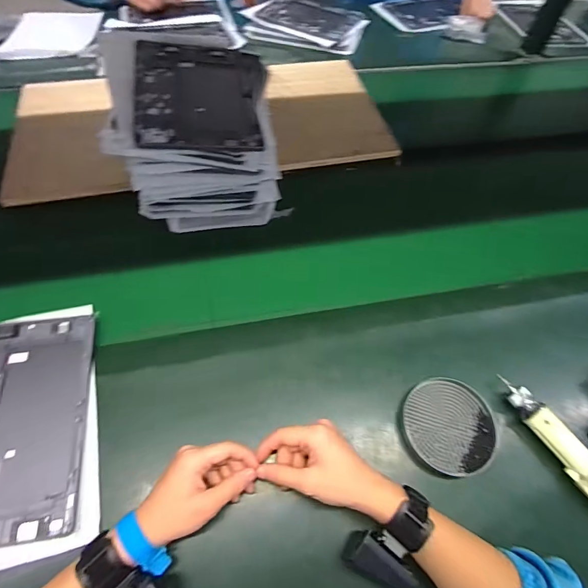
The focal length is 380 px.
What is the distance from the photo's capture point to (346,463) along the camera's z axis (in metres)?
0.39

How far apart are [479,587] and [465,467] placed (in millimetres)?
120

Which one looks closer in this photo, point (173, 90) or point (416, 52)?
point (173, 90)

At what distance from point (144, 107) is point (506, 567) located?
668mm

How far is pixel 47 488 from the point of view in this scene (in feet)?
1.34

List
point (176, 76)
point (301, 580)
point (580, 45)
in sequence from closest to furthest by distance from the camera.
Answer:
point (301, 580) → point (176, 76) → point (580, 45)

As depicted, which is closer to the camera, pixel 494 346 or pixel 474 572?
pixel 474 572

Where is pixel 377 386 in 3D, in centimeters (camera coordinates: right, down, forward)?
(11.0, 12.2, 49.8)

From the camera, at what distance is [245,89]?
569mm

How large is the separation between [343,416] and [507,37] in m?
1.22

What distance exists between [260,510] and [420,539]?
0.17m

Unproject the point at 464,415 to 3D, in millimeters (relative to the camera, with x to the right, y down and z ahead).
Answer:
(217, 155, 484)

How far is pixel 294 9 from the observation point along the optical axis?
99.7 cm

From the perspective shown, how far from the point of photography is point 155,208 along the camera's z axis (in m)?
0.57

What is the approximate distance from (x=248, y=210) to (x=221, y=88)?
0.18 m

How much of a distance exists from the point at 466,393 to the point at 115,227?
726mm

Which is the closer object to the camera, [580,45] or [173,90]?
[173,90]

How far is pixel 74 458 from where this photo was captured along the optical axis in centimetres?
42.5

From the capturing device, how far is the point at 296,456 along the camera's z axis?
0.43 meters

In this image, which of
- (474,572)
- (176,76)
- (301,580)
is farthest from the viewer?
(176,76)

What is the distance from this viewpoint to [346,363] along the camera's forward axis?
1.661 feet

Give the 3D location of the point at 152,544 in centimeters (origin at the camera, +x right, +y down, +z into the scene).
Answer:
(-13.3, 23.4, 35.5)

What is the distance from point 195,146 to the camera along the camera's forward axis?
0.48m
